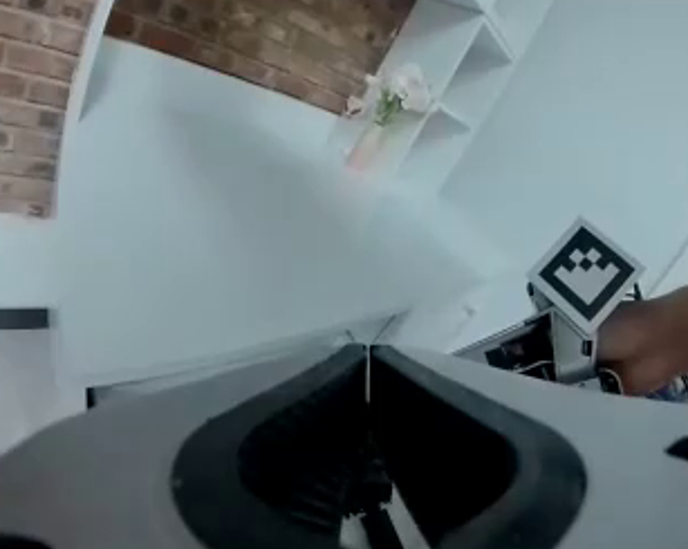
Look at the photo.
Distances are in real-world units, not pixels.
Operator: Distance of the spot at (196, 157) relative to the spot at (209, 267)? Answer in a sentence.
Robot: The distance from the spot at (209, 267) to the spot at (196, 157) is 23.3 cm.
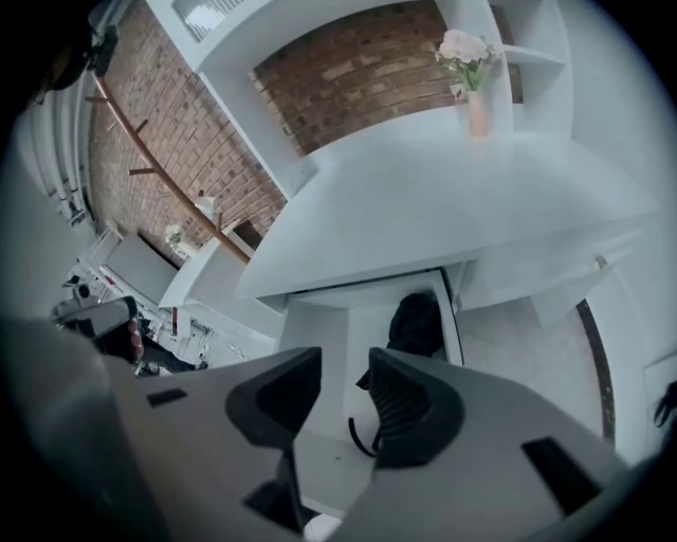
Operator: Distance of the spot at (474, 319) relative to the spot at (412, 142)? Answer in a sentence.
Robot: The distance from the spot at (412, 142) to the spot at (474, 319) is 53.5 cm.
